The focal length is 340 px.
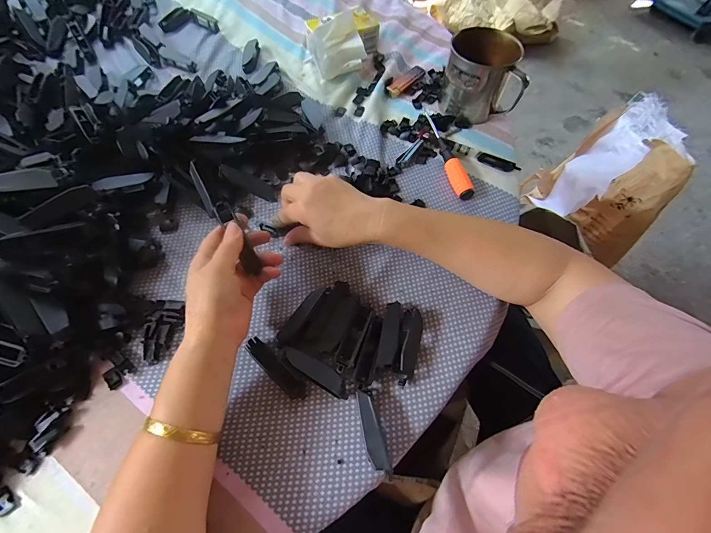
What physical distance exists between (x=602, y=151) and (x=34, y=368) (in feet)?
4.17

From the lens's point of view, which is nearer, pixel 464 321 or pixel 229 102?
pixel 464 321

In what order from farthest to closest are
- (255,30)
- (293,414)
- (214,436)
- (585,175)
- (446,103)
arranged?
(585,175) > (255,30) > (446,103) > (293,414) > (214,436)

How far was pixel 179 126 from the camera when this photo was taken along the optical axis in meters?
0.40

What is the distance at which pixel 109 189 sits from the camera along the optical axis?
0.40m

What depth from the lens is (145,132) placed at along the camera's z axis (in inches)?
15.81

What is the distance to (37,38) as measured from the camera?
1.831ft

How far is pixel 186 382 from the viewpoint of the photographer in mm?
257

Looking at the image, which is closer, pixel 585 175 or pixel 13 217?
pixel 13 217

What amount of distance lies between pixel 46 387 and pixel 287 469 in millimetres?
229

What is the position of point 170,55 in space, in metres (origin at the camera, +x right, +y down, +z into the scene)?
(-0.300, -0.342, 0.553)

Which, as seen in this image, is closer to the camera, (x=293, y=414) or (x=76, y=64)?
(x=293, y=414)

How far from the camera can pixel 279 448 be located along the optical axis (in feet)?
0.99

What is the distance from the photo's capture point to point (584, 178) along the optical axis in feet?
2.99

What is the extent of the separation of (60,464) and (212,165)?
32.8 centimetres

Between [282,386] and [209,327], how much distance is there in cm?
9.8

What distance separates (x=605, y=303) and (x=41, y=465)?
504mm

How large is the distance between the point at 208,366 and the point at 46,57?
0.64 m

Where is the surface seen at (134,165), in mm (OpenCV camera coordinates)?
(-273, -125, 421)

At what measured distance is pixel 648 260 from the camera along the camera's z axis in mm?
1355

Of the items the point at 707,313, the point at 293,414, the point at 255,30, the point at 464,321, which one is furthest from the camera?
the point at 707,313

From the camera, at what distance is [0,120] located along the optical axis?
448 mm

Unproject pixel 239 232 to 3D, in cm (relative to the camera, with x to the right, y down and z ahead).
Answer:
(-10.8, -3.1, 31.5)
